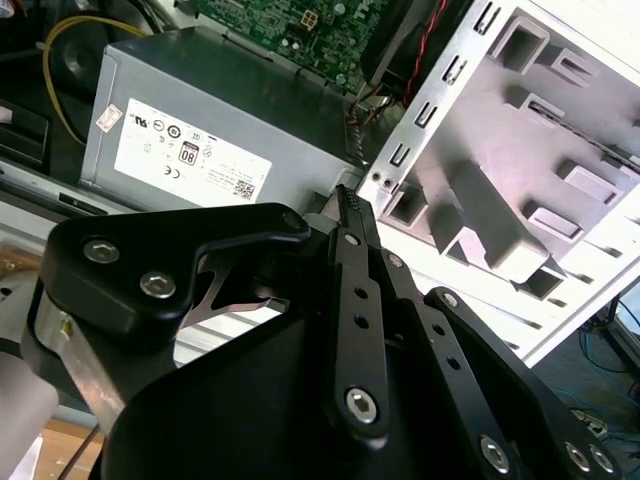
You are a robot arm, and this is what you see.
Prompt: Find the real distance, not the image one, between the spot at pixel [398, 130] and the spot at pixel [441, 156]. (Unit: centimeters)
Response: 19.4 cm.

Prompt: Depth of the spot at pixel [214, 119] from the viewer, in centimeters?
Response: 20.0 cm.

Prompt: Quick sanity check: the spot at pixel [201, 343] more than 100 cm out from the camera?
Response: No.

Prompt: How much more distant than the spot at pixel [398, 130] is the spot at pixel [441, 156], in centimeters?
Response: 17.7 cm.

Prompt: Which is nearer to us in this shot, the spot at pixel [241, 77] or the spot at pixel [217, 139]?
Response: The spot at pixel [217, 139].

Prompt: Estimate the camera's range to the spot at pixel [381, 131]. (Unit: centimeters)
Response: 27.2 cm.

